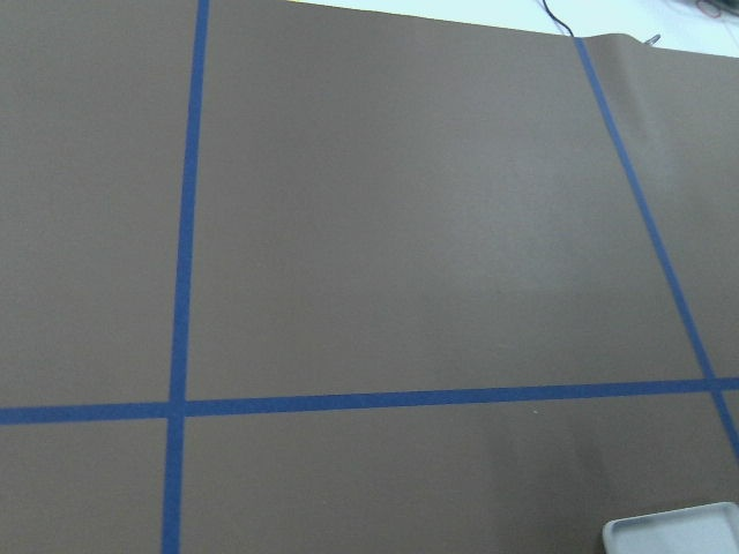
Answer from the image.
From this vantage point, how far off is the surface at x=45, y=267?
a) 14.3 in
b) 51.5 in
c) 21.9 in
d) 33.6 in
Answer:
a
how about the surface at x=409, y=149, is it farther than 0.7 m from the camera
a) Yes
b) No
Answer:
b
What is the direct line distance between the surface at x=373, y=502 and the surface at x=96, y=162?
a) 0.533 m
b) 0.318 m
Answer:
b
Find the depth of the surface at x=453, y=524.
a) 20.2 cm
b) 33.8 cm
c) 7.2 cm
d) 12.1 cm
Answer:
b
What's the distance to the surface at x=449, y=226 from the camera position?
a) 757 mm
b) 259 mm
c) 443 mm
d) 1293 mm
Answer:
c
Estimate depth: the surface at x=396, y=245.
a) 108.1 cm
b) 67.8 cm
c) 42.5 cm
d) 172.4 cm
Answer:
c
